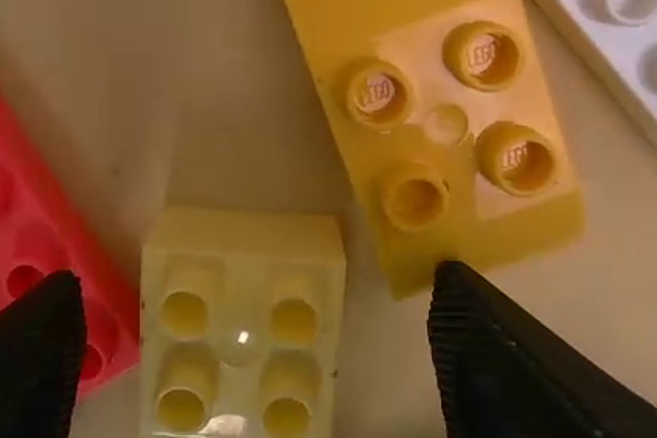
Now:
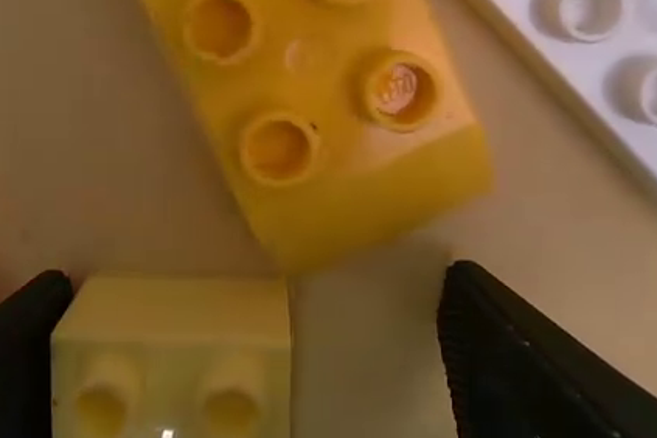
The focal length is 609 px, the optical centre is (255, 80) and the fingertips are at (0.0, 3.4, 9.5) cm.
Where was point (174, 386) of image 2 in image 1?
[247, 294]
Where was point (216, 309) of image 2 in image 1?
[281, 235]
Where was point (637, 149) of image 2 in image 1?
out of view
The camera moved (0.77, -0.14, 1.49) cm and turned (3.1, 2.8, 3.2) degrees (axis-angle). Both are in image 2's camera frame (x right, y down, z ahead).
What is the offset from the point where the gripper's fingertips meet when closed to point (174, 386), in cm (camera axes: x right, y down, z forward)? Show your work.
Same point in image 1: (247, 294)
Lens distortion: small
Corrected for the turn = (247, 294) rotated by (-3.1, -2.8, -3.2) degrees = (230, 333)
Disparity in x = 230 − 174 = 56 px
Pixels from centre = 230 − 255 = -25 px
Depth = (focal length × move right − pixels from centre × move ahead) ÷ disparity = (609 × 0.77 − (-25) × 1.49) ÷ 56 = (468.93 − (-37.25)) ÷ 56 = 506.18 ÷ 56 = 9.0 cm
Right of the camera = (x − centre x) × depth ÷ focal length = (174 − 255) × 9.0 ÷ 609 = -1.2 cm
Down from the camera = (y − centre y) × depth ÷ focal length = (386 − 80) × 9.0 ÷ 609 = 4.5 cm
Offset = (right, down, depth) − fingertips = (-1.2, 4.5, 9.0) − (0.0, 3.4, 9.5) = (-1.2, 1.1, -0.5) cm
Between the fingers? yes
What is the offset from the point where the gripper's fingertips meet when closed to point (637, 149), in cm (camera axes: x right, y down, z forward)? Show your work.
Same point in image 1: out of view, so can't triangulate
Estimated depth ≈ 8.9 cm
Right of the camera = (x − centre x) × depth ÷ focal length = (637 − 255) × 8.9 ÷ 609 = 5.6 cm
Down from the camera = (y − centre y) × depth ÷ focal length = (149 − 80) × 8.9 ÷ 609 = 1.0 cm
Offset = (right, down, depth) − fingertips = (5.6, 1.0, 8.9) − (0.0, 3.4, 9.5) = (5.6, -2.4, -0.6) cm
Between the fingers? no
